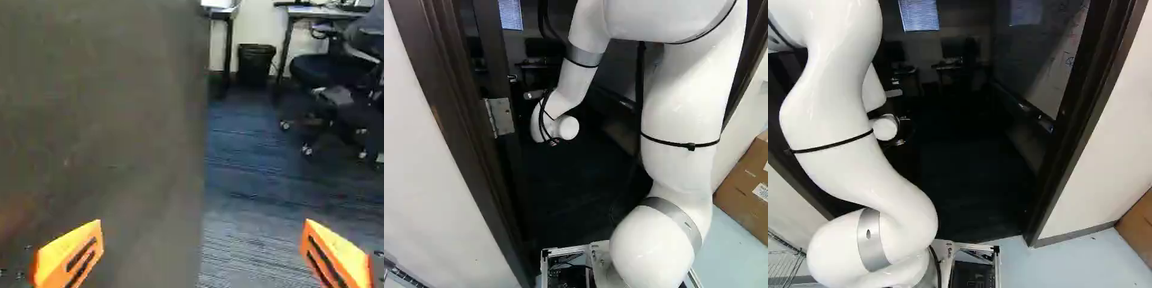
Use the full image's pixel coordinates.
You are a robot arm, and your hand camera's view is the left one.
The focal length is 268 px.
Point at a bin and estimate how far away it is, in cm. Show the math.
Pixel: (257, 64)
Edges: (238, 65), (270, 67)
Apparent size = √((270 - 238)² + (67 - 65)²) = 32 px
Real size ≈ 32.4 cm
Distance = focal length × real size / apparent size = 268 × 32.4 / 32 = 271.3 cm
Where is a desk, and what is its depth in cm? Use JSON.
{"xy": [309, 14], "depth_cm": 209.9}
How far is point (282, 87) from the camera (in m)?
2.84
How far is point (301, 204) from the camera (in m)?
1.47
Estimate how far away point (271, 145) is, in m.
1.94
